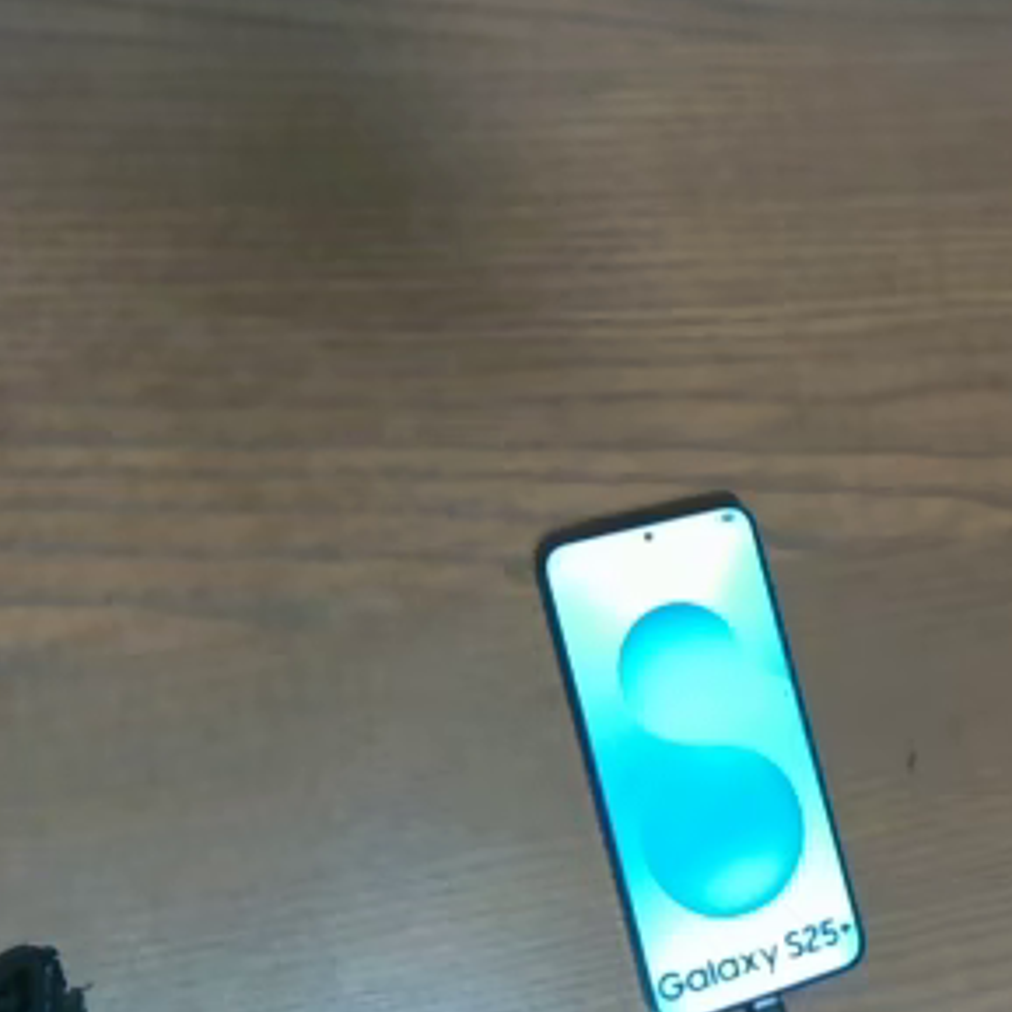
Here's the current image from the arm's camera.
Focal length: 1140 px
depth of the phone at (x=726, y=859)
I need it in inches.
14.4 in

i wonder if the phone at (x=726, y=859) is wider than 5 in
no

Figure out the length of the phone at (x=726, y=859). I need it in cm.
16.2 cm

